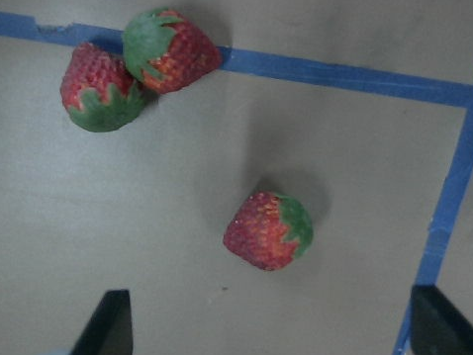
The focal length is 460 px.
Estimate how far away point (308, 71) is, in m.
0.191
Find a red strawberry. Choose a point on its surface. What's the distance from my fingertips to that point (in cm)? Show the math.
Where the fingertips would meet: at (267, 298), depth ≈ 16.0 cm
Red strawberry: at (269, 230), depth ≈ 18.1 cm
Forward = object depth - fingertip depth = 18.1 - 16.0 = 2.1 cm
Right of the fingertips ≈ 0.2 cm
Down from the fingertips ≈ -1.9 cm
Distance = √(forward² + right² + down²) = √(2.1² + 0.2² + (-1.9)²) = 2.8 cm
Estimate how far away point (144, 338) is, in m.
0.229
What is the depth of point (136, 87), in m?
0.175
